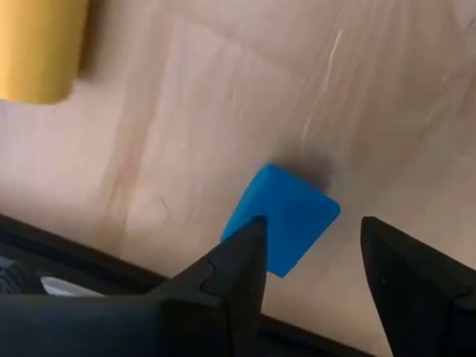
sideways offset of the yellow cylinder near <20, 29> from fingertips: Left by 8.0 centimetres
